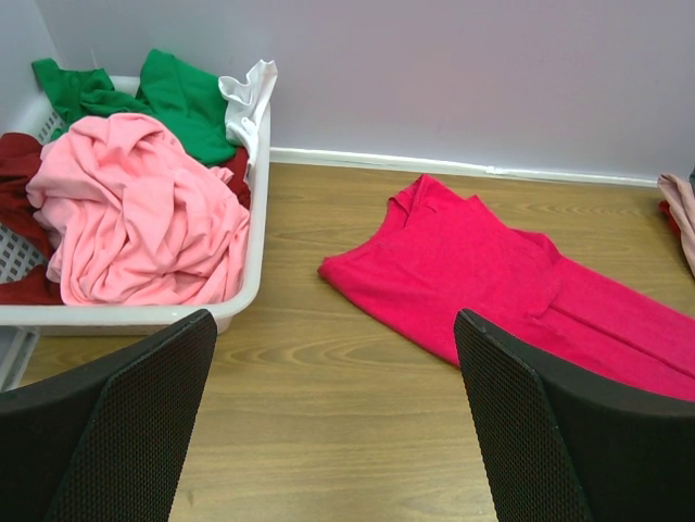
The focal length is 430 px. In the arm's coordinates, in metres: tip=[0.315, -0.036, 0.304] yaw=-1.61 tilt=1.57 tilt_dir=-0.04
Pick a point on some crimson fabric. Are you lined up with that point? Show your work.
Crimson fabric: pixel (440, 258)
Going straight down, the gripper lands at: (299, 499)
Offset right in the image ≈ 0.161 m
Offset up in the image ≈ 0.281 m
Image right, in the arm's axes = (cos(yaw), sin(yaw)) = (cos(-1.61), sin(-1.61)) = (-0.039, -0.999)
Image up, in the arm's axes = (-sin(yaw), cos(yaw)) = (0.999, -0.039)
Move = offset right × image right + offset up × image up = 0.161 × (-0.039, -0.999) + 0.281 × (0.999, -0.039) = (0.274, -0.172) m
Target = tip + move = (0.315, -0.036) + (0.274, -0.172) = (0.589, -0.208) m
Distance to move = √(0.274² + (-0.172)²) = 0.324 m
Lined up (within 0.02 m)? 0.324 ≥ 0.02, so no
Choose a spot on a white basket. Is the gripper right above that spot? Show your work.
White basket: pixel (59, 320)
Going straight down, the gripper lands at: (299, 499)
Offset right in the image ≈ -0.201 m
Offset up in the image ≈ 0.101 m
Image right, in the arm's axes = (cos(yaw), sin(yaw)) = (cos(-1.61), sin(-1.61)) = (-0.039, -0.999)
Image up, in the arm's axes = (-sin(yaw), cos(yaw)) = (0.999, -0.039)
Move = offset right × image right + offset up × image up = -0.201 × (-0.039, -0.999) + 0.101 × (0.999, -0.039) = (0.109, 0.197) m
Target = tip + move = (0.315, -0.036) + (0.109, 0.197) = (0.424, 0.161) m
Distance to move = √(0.109² + 0.197²) = 0.225 m
Lined up (within 0.02 m)? 0.225 ≥ 0.02, so no
